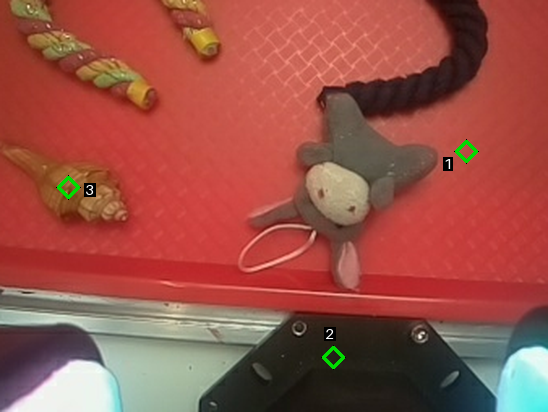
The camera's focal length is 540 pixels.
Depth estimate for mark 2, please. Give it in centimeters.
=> 25.6 centimetres
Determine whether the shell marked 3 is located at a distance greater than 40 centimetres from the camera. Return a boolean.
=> false
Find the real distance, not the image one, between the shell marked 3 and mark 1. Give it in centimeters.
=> 19.8 centimetres
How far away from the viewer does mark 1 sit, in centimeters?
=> 27.2 centimetres
